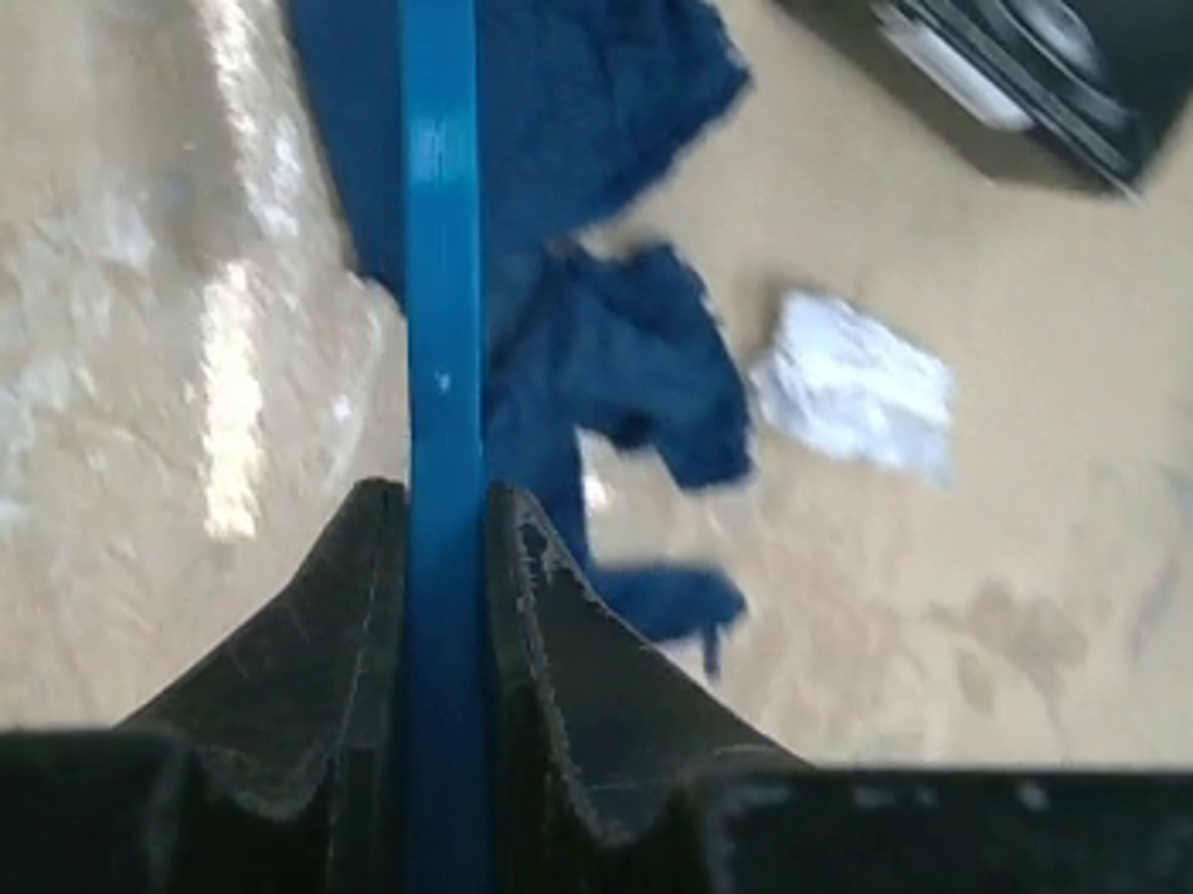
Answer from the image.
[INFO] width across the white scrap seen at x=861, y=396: 4 cm.
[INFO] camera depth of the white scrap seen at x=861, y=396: 36 cm.
